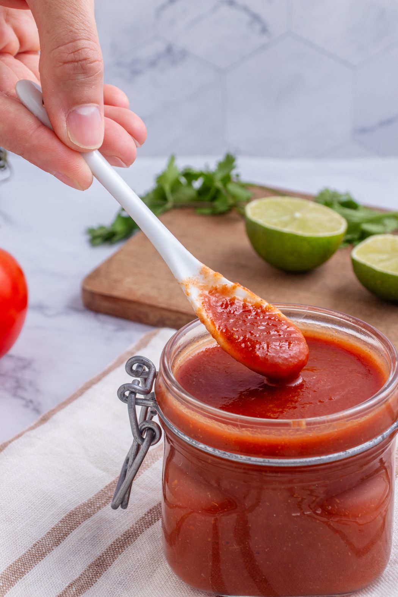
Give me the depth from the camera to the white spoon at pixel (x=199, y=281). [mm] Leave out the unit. 335
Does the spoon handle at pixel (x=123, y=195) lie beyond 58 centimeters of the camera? No
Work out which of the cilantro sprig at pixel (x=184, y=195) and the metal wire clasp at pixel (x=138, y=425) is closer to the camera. metal wire clasp
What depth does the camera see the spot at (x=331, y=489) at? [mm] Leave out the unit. 291
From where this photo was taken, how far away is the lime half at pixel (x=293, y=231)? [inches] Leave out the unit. 19.8
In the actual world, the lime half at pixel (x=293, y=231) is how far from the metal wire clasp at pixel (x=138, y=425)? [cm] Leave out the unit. 21.2
